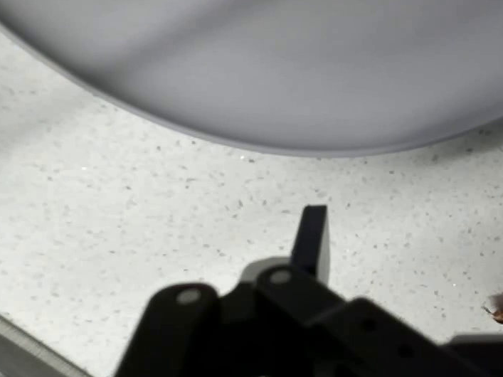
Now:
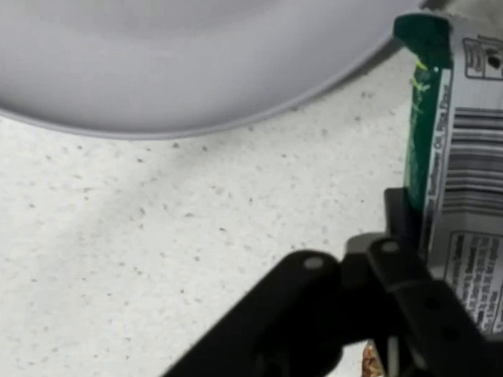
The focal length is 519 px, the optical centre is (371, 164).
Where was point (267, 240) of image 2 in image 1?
[353, 238]
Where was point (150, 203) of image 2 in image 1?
[250, 198]
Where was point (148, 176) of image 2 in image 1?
[255, 174]
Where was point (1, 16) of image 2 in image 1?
[149, 17]
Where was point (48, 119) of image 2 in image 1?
[187, 125]
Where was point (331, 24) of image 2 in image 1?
[480, 75]
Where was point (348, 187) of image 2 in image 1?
[442, 204]
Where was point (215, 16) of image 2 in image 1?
[369, 49]
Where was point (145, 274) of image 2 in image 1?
[227, 256]
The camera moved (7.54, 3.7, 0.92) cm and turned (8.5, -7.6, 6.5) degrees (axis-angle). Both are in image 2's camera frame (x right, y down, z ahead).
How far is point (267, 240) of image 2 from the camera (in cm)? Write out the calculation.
In image 1: (353, 238)
Lens distortion: small
Without the rotation = (353, 238) rotated by (-8.5, 7.6, -6.5) degrees = (436, 317)
Shift in x = 436 - 267 = 169 px
Pixels from centre = 436 - 371 = 65 px
Depth = (focal length * move right - pixels from centre * move ahead) / shift = (519 * 7.54 - 65 * 0.92) / 169 = (3913.26 - 59.8) / 169 = 3853.46 / 169 = 22.8 cm
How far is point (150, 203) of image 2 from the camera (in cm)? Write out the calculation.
In image 1: (250, 198)
Lens distortion: small
Without the rotation = (250, 198) rotated by (-8.5, 7.6, -6.5) degrees = (328, 285)
Shift in x = 328 - 150 = 178 px
Pixels from centre = 328 - 371 = -43 px
Depth = (focal length * move right - pixels from centre * move ahead) / shift = (519 * 7.54 - (-43) * 0.92) / 178 = (3913.26 - (-39.56)) / 178 = 3952.82 / 178 = 22.2 cm
